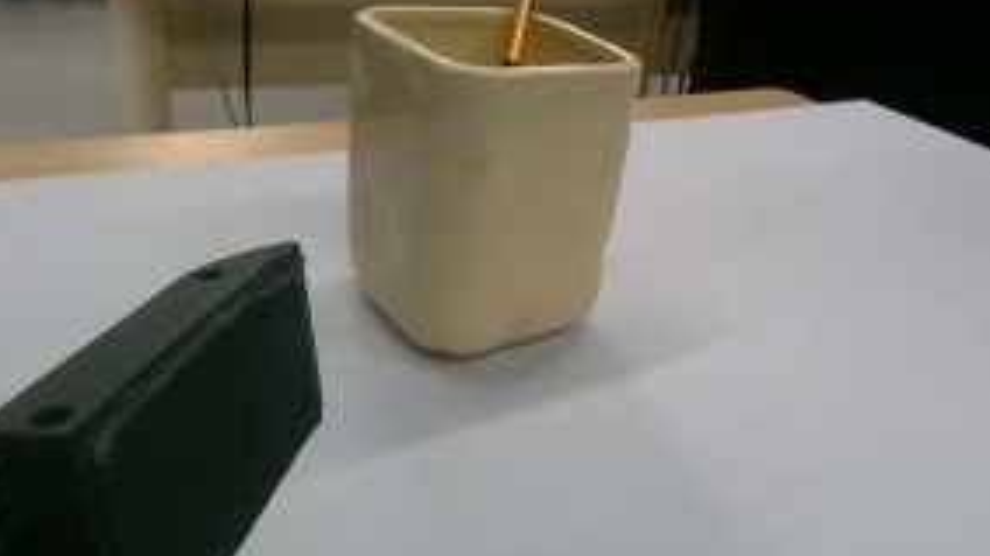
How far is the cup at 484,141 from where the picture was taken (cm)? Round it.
23 cm from the camera.

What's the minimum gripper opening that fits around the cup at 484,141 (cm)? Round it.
Just about 10 cm.

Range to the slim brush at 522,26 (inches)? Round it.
Approximately 12 in.

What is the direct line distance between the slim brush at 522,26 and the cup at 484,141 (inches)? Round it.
Best guess: 3 in.

